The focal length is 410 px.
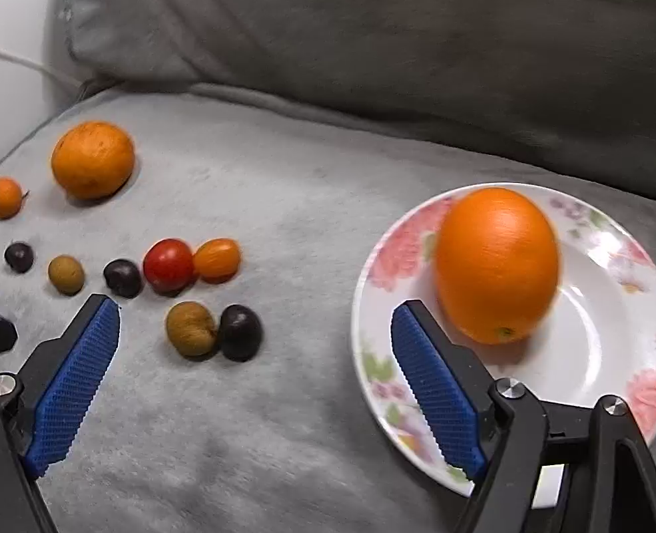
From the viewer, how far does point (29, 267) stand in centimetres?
24.9

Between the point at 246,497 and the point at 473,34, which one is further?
the point at 473,34

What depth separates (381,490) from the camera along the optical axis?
0.161 meters

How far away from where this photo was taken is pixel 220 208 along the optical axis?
0.915ft

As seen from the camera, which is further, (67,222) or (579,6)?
(67,222)

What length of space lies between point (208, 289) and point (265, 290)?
0.034m

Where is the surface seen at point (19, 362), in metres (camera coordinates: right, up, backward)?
(-0.185, -0.070, -0.199)

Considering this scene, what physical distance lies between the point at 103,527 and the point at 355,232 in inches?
8.64

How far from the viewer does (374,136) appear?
0.317m

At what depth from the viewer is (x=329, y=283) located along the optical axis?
0.236 m

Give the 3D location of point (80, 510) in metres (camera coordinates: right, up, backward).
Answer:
(-0.109, -0.126, -0.147)

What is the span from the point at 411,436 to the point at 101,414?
152mm

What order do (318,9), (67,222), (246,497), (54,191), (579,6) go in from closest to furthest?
(246,497) → (579,6) → (318,9) → (67,222) → (54,191)

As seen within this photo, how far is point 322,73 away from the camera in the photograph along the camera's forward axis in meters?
0.302

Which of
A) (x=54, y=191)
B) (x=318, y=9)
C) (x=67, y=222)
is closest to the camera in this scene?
(x=318, y=9)

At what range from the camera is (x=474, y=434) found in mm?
75

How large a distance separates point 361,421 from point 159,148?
28.2 cm

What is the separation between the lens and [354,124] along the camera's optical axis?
32.9 centimetres

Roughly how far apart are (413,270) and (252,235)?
0.107 m

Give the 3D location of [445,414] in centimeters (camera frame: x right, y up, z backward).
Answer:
(2.8, -3.5, -8.8)

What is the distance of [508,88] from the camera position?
0.244 m

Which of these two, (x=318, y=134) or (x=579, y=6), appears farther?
(x=318, y=134)

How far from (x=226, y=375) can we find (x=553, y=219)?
0.205m
